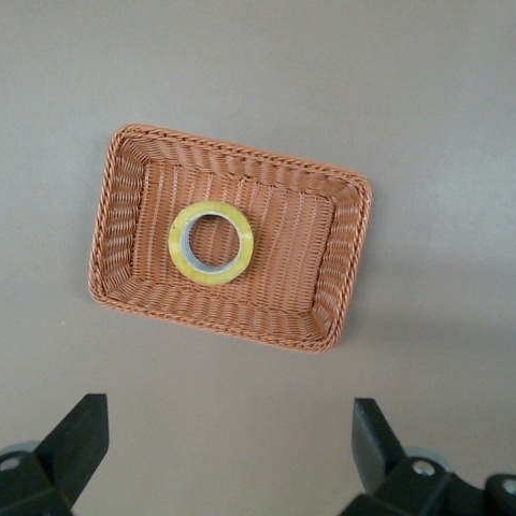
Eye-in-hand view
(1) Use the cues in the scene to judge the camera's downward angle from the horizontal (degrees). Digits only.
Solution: 83
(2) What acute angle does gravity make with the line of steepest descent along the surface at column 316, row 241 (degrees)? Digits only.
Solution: 89
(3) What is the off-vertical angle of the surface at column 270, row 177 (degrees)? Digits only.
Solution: 26
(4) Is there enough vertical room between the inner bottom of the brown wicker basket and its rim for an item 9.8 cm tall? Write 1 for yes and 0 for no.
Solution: 0
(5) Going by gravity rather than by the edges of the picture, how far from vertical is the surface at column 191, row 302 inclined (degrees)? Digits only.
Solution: 23
